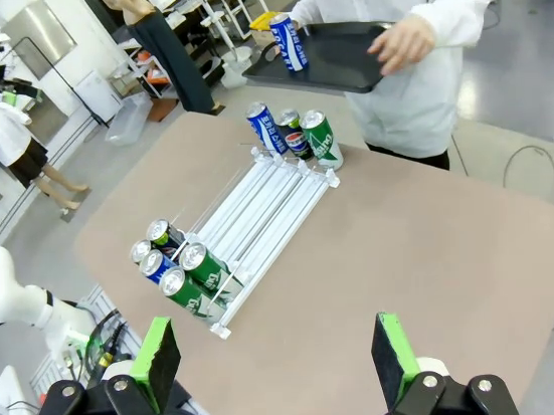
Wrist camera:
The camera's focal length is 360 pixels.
Which sits closer to the camera, the spot at pixel (377, 205) or the spot at pixel (70, 94), in this frame?
=> the spot at pixel (377, 205)
Roughly how much farther back than the spot at pixel (185, 169) is the spot at pixel (527, 178)?
=> ~0.454 metres
Camera distance of the spot at pixel (515, 326)?
=> ~0.430 metres
I need the actual distance from the spot at pixel (527, 178) to the spot at pixel (515, 326), not the on-screen one.
=> ~1.359 metres
What distance separates the spot at pixel (80, 256) from the camera?
=> ~0.987 metres
Estimate depth: the spot at pixel (54, 226).
=> ~3.145 metres
